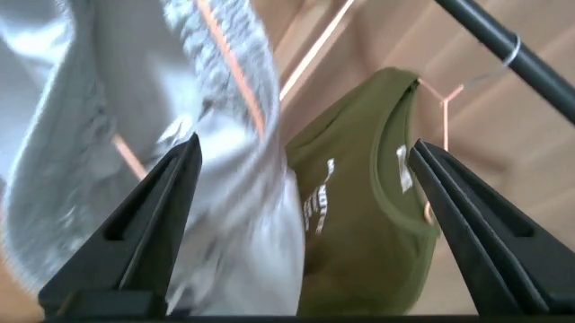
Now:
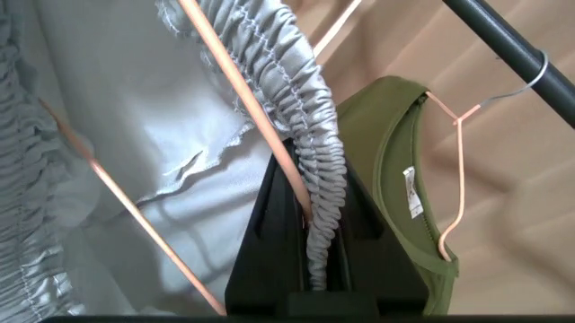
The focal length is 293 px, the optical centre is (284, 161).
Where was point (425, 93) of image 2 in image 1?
[417, 80]
